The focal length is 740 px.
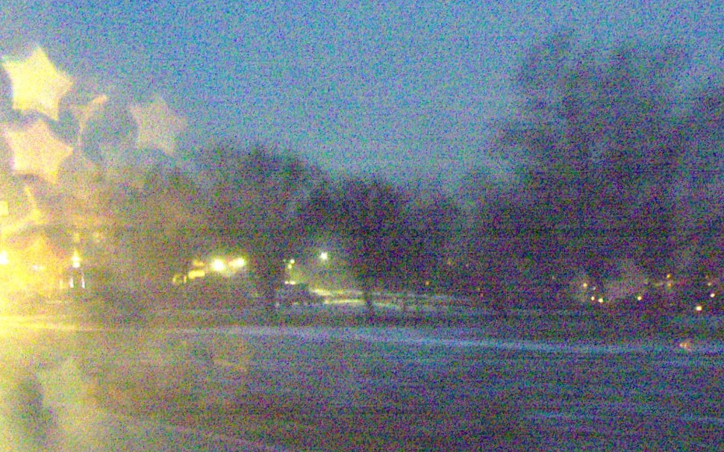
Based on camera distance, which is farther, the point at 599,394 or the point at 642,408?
the point at 599,394

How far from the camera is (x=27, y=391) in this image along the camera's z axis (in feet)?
36.8

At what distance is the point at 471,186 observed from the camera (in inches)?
968

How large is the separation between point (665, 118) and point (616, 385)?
52.8 ft

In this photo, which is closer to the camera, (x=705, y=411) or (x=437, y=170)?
(x=705, y=411)

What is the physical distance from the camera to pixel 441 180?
3171 centimetres

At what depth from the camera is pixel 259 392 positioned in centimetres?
1005

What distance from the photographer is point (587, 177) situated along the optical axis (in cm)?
2126

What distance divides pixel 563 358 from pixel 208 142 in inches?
1060

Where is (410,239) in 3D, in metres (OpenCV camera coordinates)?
(2.06, 0.56, 31.61)

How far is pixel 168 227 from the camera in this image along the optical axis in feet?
130

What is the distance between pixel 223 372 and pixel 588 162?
1360 centimetres

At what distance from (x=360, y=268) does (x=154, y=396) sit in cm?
3875

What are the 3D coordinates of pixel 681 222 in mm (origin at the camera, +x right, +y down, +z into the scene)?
(9079, -95, 21029)

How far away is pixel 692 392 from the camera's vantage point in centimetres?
903

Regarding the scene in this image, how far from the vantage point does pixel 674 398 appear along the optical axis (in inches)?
331

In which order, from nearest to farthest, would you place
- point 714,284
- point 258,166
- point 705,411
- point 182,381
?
point 705,411
point 182,381
point 258,166
point 714,284

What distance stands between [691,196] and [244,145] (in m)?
21.8

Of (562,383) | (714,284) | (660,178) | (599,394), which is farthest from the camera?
(714,284)

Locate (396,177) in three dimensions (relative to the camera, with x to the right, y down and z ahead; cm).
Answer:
(151, -199, 3250)

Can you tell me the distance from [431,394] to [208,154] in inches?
1206

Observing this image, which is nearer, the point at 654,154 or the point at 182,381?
the point at 182,381

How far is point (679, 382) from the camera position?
1018cm
